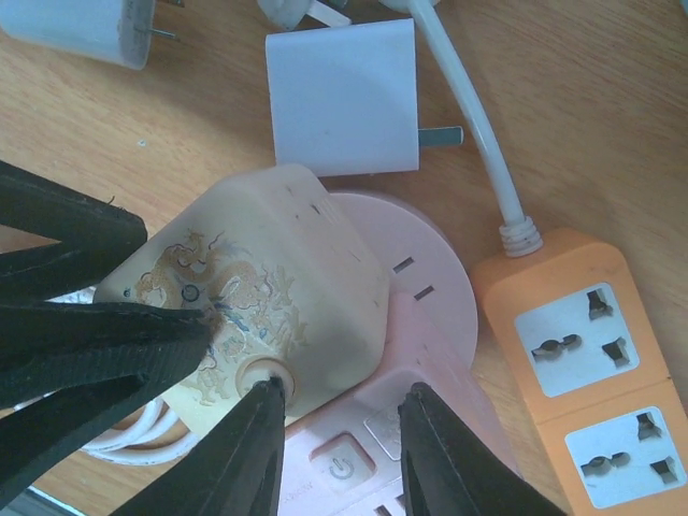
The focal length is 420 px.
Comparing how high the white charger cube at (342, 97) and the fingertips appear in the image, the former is higher.
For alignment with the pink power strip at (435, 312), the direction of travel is right.
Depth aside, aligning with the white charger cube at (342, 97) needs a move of 0.1 centimeters left and 5.8 centimeters up.
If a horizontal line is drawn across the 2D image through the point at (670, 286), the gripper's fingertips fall below it.
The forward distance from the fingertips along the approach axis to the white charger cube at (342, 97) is 8.0 centimeters.
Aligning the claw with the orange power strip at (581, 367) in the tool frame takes 8.3 centimeters right and 2.8 centimeters down.
